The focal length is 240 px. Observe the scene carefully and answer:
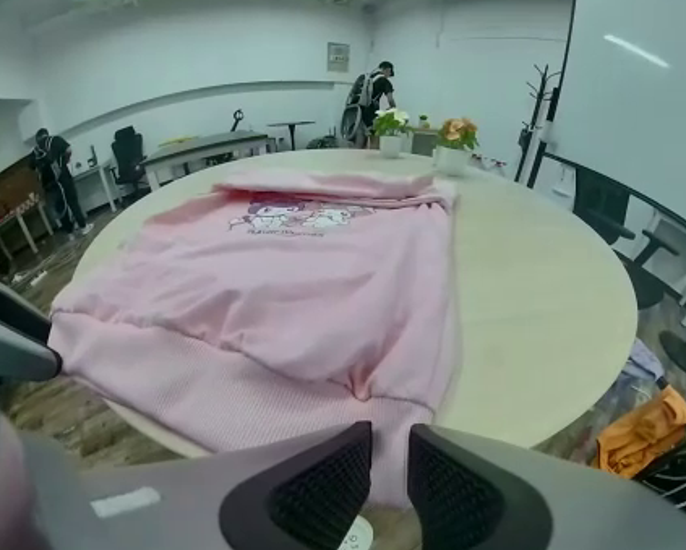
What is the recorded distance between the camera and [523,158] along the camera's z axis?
2.271 meters

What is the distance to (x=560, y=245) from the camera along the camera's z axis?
0.901 ft

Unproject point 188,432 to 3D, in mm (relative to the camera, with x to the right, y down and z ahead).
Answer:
(-83, 77, 105)

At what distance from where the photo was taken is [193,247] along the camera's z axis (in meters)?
0.257

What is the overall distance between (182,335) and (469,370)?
0.188 meters

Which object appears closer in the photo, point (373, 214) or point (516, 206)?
point (373, 214)

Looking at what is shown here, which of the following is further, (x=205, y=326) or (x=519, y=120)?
(x=519, y=120)

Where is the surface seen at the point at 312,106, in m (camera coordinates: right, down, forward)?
(-0.680, -3.185, 4.331)

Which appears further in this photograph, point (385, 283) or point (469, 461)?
point (385, 283)

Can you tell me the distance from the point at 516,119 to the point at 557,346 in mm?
3392

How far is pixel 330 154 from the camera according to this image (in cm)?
76.0

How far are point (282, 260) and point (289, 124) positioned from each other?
4.418 metres

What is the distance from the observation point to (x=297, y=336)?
5.69 inches

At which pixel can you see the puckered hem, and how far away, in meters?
[359,383], 0.124 meters

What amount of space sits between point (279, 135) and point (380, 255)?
5023 millimetres

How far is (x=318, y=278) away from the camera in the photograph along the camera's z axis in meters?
0.189

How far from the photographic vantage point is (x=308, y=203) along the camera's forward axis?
356mm

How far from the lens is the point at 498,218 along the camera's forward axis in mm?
343
